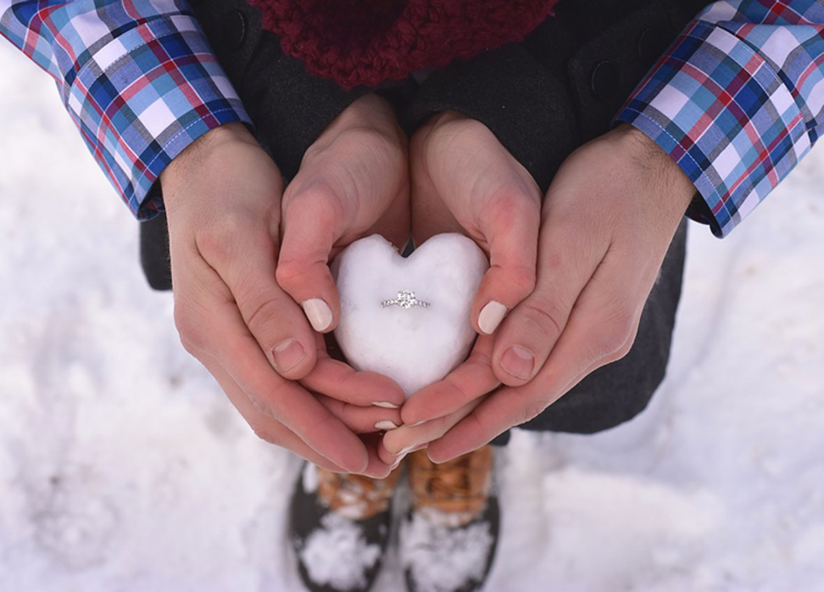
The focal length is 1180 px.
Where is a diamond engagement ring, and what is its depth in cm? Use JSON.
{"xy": [404, 300], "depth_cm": 47.4}
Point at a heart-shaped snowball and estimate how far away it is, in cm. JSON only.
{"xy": [404, 314], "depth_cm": 47.1}
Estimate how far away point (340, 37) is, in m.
0.467
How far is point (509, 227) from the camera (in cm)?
46.1
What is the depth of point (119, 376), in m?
0.670
